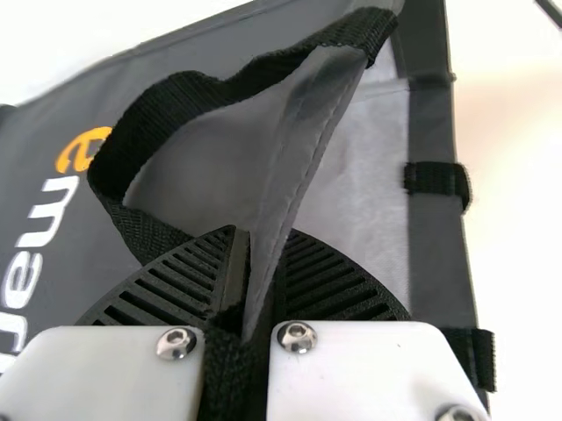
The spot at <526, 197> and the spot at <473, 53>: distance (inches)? 7.2 in.
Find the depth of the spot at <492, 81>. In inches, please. 14.8 in.
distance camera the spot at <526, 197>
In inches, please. 12.7 in.
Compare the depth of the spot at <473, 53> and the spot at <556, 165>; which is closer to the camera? The spot at <556, 165>.
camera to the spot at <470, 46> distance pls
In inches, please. 15.6 in.
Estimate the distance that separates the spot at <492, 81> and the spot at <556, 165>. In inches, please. 4.5 in.
